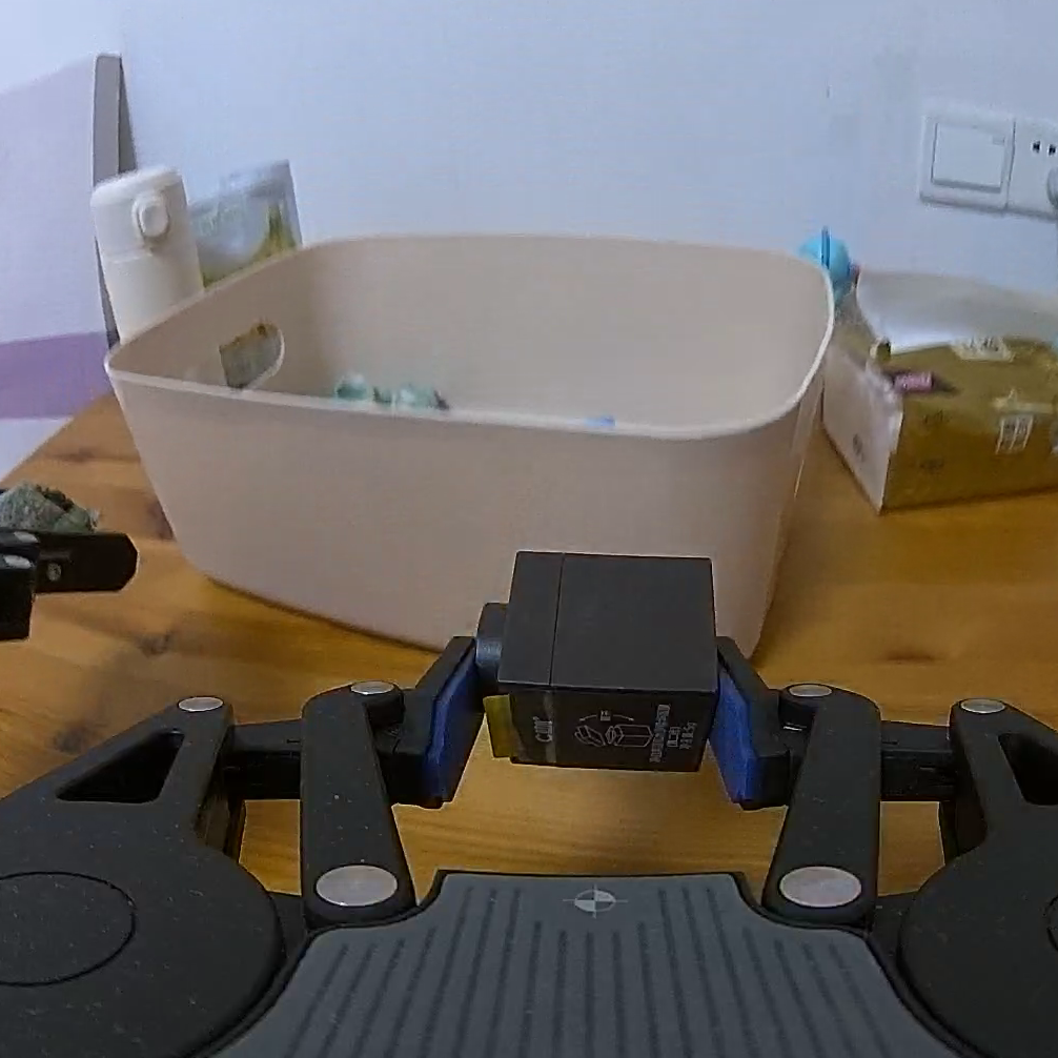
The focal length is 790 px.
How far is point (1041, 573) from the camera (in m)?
0.33
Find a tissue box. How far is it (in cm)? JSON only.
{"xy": [959, 416], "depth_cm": 34.3}
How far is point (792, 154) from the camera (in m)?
0.62
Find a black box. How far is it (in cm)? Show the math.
Position in the image: (609, 645)
Endpoints: (501, 657), (716, 666)
Size in pixels = √((716 − 501)² + (666 − 657)²) = 215 px
True size ≈ 3.3 cm
Depth = focal length × true size / size in pixels = 790 × 3.3 / 215 = 12.1 cm
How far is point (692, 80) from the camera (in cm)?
59.9
